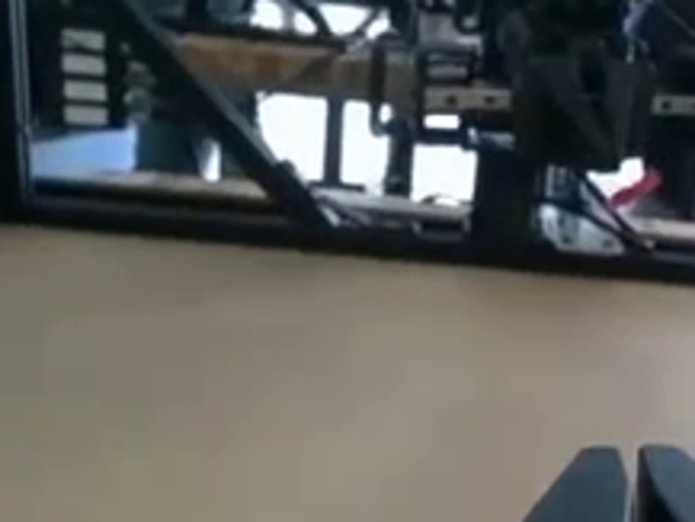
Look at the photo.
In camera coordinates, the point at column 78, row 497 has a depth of 0.438 metres.
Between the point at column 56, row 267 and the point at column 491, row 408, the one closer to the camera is the point at column 491, row 408.
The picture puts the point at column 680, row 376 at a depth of 0.551 metres.
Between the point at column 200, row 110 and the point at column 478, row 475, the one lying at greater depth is the point at column 200, row 110.
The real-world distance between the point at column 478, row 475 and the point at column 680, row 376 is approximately 0.160 metres.
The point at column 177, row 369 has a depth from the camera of 0.551 metres.
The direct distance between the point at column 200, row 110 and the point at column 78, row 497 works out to 0.342 metres.
